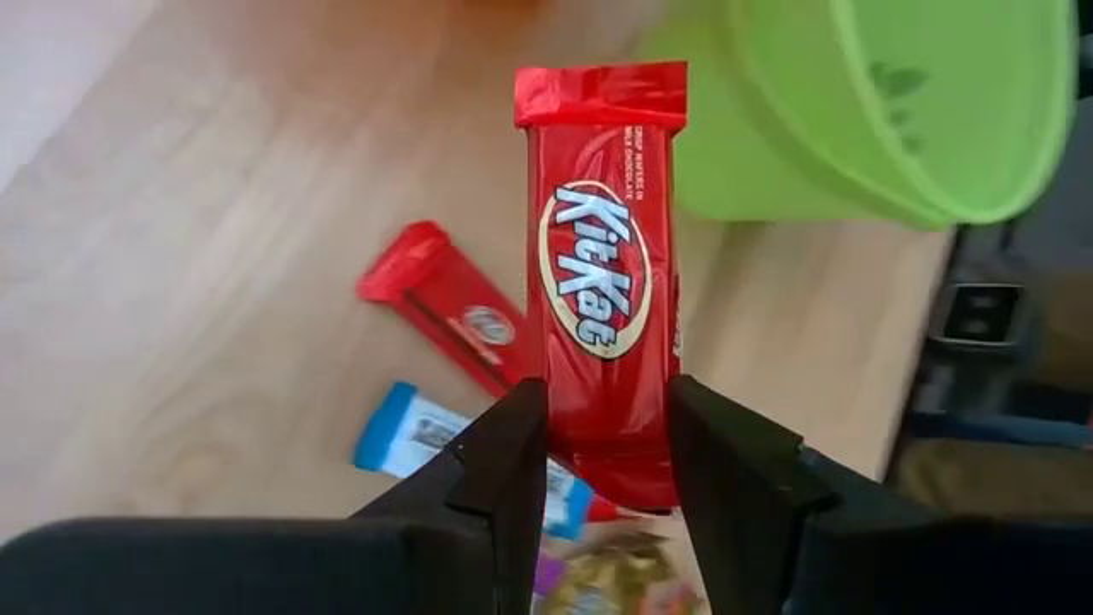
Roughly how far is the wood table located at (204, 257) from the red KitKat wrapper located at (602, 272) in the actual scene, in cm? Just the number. 14.1
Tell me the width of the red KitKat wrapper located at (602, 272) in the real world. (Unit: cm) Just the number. 2.8
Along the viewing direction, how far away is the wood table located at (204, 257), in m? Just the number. 0.176
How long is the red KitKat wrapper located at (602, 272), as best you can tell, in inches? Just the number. 3.2
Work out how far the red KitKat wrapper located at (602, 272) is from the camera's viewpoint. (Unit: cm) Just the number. 10.4
